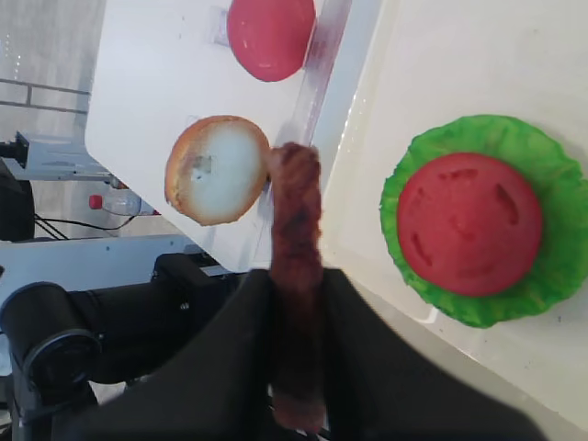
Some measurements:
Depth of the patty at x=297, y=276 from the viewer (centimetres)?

10.4 centimetres

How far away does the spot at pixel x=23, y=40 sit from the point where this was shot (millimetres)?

3182 millimetres

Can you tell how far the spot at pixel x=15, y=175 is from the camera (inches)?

46.0 inches

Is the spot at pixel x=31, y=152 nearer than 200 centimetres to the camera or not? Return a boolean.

True

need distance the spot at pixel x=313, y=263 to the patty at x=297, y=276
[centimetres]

0.5 centimetres

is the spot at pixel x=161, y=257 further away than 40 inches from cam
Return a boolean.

False

